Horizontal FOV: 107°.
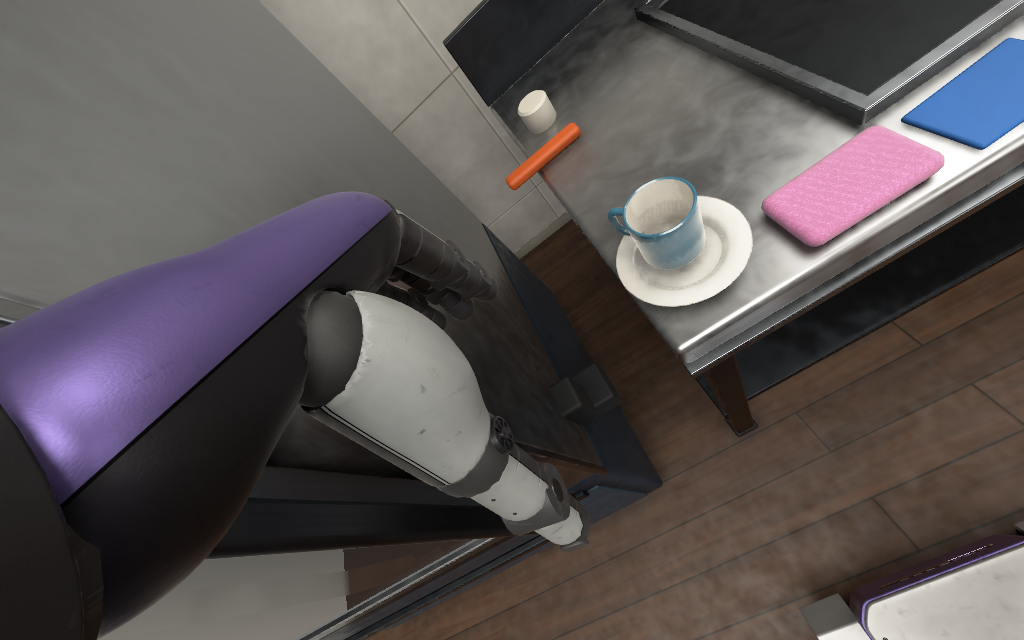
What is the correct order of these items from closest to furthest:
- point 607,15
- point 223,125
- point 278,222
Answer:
1. point 278,222
2. point 223,125
3. point 607,15

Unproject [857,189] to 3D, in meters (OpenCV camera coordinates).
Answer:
(0.400, -0.151, 0.444)

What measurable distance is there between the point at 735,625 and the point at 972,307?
1.096 metres

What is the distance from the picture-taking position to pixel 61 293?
207 millimetres

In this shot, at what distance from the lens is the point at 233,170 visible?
39.1 cm

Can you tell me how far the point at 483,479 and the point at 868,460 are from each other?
136.6cm

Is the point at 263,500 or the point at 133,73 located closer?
the point at 263,500

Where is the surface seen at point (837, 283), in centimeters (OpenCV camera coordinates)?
(41.9, -4.7, 49.3)

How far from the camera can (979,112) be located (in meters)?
0.427

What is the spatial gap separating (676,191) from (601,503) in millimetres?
861

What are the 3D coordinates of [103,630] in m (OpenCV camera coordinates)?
(-0.086, 0.065, 0.080)

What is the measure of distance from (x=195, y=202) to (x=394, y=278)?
0.187 meters

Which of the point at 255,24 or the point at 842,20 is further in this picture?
the point at 255,24

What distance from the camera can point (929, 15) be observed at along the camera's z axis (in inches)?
19.65

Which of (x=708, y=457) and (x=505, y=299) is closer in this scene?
(x=505, y=299)

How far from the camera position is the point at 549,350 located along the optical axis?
41.56 inches

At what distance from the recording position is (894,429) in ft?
3.426

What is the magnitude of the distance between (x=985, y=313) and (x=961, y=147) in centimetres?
100.5

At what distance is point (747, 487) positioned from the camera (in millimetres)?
1164

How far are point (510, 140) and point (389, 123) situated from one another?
1.556 feet

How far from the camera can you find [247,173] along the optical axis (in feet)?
1.337

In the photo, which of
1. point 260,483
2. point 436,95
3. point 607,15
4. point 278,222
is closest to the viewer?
point 278,222

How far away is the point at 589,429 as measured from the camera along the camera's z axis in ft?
2.979
